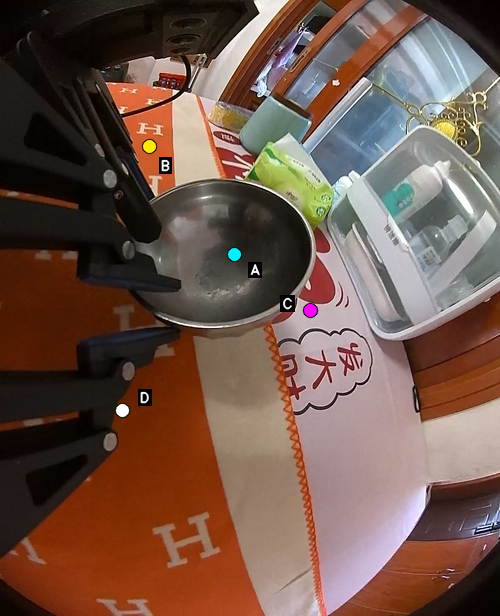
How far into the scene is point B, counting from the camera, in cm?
around 26.6 cm
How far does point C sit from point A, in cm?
around 14.6 cm
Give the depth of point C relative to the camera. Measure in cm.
around 26.5 cm
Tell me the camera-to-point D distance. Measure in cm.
around 13.8 cm
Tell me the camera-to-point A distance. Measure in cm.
around 15.6 cm
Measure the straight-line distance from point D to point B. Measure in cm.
around 33.5 cm
